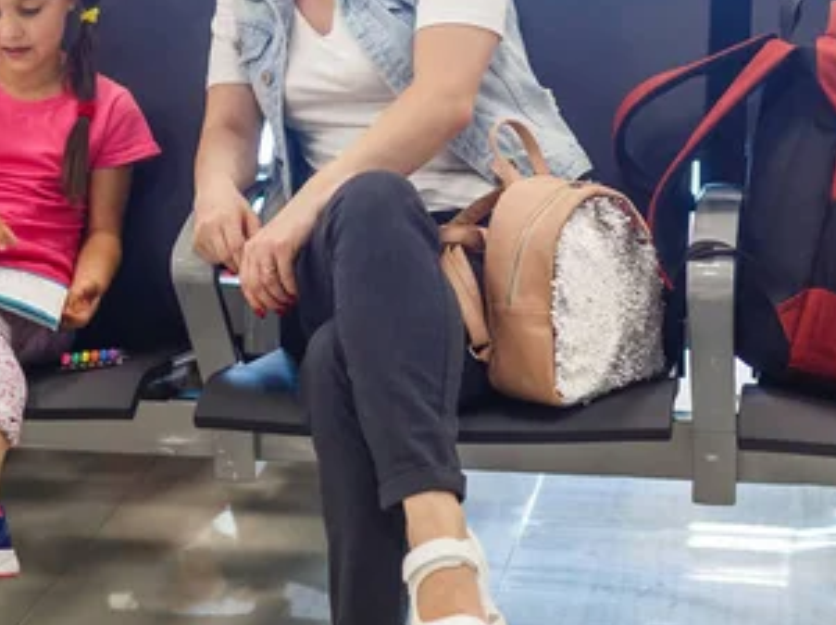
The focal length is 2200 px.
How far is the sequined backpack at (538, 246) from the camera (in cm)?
233.8
